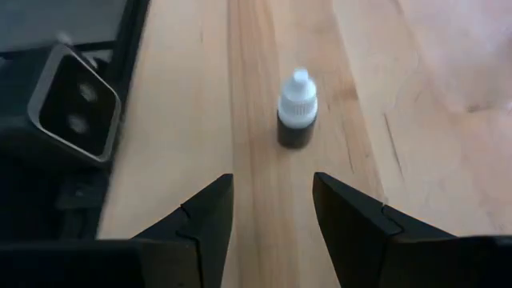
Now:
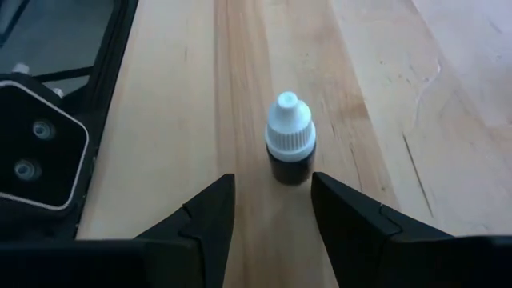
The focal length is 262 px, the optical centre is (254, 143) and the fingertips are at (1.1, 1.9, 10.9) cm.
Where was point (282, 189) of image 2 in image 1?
[286, 153]
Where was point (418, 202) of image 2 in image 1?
[393, 168]
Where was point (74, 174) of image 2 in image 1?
[107, 132]
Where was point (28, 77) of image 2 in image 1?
[73, 47]
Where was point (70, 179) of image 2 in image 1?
[105, 136]
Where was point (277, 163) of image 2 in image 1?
[283, 130]
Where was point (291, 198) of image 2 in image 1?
[294, 162]
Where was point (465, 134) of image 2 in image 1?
[433, 116]
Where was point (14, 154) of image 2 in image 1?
[66, 107]
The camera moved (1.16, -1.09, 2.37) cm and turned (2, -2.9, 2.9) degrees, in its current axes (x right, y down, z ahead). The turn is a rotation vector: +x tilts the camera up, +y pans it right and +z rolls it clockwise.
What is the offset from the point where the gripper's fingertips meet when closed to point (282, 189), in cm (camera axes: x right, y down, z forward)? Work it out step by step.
Match in image 1: (286, 153)
Lens distortion: small
With the camera's turn undone = (286, 153) rotated by (-2, 2.9, -2.9) degrees = (300, 160)
Disparity in y = 160 - 189 = -29 px
Pixels from centre = 160 - 143 = 17 px
Depth = (focal length · move down - pixels from centre · move ahead) / disparity = (262 · (-1.09) - 17 · 2.37) / (-29) = (-285.58 - 40.29) / (-29) = -325.87 / (-29) = 11.2 cm
Right of the camera = (x - centre x) · depth / focal length = (282 - 254) · 11.2 / 262 = 1.2 cm
Down from the camera = (y - centre y) · depth / focal length = (189 - 143) · 11.2 / 262 = 2.0 cm
Offset = (right, down, depth) - fingertips = (1.2, 2.0, 11.2) - (1.1, 1.9, 10.9) = (0.1, 0.1, 0.3) cm
Between the fingers? yes
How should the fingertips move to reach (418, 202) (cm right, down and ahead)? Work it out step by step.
Match in image 1: (393, 168)
Lens distortion: small
With the camera's turn undone = (393, 168) rotated by (-2, 2.9, -2.9) degrees = (412, 170)
Disparity in y = 170 - 202 = -32 px
Pixels from centre = 170 - 143 = 27 px
Depth = (focal length · move down - pixels from centre · move ahead) / disparity = (262 · (-1.09) - 27 · 2.37) / (-32) = (-285.58 - 63.99) / (-32) = -349.57 / (-32) = 10.9 cm
Right of the camera = (x - centre x) · depth / focal length = (418 - 254) · 10.9 / 262 = 6.8 cm
Down from the camera = (y - centre y) · depth / focal length = (202 - 143) · 10.9 / 262 = 2.5 cm
Offset = (right, down, depth) - fingertips = (6.8, 2.5, 10.9) - (1.1, 1.9, 10.9) = (5.7, 0.6, 0.0) cm
Between the fingers? no
